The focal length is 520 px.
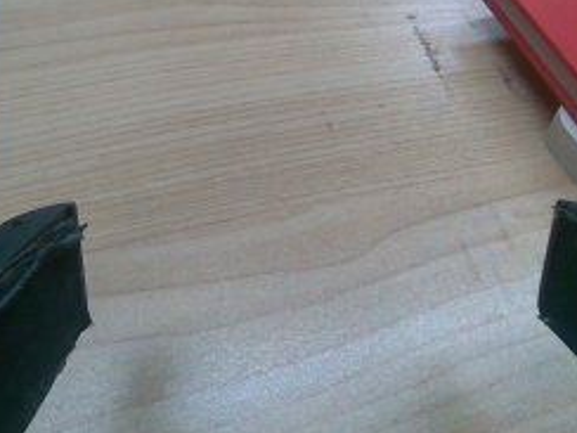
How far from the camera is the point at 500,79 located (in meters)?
0.174

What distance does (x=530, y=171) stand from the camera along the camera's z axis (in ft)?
0.510

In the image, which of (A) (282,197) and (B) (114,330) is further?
(A) (282,197)

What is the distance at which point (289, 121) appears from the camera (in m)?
0.162

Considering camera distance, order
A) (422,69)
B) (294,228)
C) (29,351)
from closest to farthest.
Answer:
(29,351), (294,228), (422,69)

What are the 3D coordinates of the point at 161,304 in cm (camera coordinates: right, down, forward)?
(-3.3, 2.2, 13.2)

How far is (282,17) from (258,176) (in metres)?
0.071

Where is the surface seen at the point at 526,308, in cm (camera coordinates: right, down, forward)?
(6.0, 2.3, 13.5)

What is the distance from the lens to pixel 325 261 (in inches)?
5.47

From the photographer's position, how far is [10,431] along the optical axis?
0.227 feet

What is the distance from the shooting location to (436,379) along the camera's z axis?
0.125 meters

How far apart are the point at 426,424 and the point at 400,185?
0.064 m

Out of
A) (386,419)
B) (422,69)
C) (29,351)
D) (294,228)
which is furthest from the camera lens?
(422,69)

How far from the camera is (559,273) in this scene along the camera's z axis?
0.284 feet

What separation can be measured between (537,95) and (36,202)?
0.161 meters

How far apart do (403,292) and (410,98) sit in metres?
0.067

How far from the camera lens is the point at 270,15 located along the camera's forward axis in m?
0.187

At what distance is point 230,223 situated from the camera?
14.3cm

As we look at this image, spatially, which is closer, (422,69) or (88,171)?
(88,171)

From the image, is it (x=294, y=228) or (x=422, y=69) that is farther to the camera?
(x=422, y=69)

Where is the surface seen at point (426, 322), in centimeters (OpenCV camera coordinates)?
(3.4, 2.6, 13.2)

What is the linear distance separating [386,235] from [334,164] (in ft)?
0.088

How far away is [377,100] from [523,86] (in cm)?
5.0
